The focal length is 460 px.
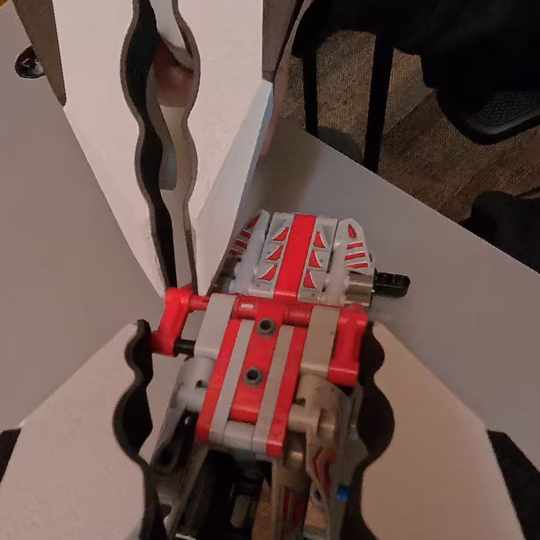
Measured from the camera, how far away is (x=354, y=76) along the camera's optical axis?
4.643 ft

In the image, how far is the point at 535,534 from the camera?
0.213ft

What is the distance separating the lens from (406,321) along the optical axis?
22.7cm

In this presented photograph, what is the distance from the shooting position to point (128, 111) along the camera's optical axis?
150 millimetres

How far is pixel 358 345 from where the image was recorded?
0.129 meters

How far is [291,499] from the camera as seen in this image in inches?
4.53

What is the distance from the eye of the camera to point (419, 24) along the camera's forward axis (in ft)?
0.956

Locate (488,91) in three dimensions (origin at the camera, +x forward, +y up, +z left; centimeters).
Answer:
(35.0, 10.9, -14.6)

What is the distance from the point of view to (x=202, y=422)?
4.59 inches

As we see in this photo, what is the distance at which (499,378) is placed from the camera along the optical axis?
206 mm
